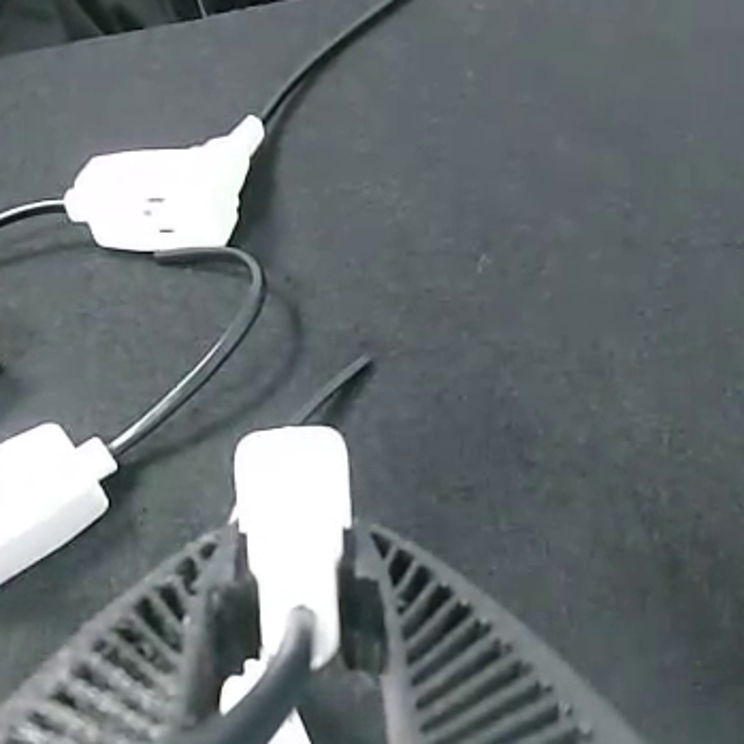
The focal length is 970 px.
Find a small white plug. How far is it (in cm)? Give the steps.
Position in the image: (293, 502)
Edge pixels: (248, 547), (342, 547)
Apparent size = 342 − 248 = 94 px
True size ≈ 1.2 cm
Distance from the camera = focal length × true size ÷ apparent size = 970 × 1.2 ÷ 94 = 12.4 cm
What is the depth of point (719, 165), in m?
0.306
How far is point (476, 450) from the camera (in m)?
0.260
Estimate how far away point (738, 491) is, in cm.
23.9
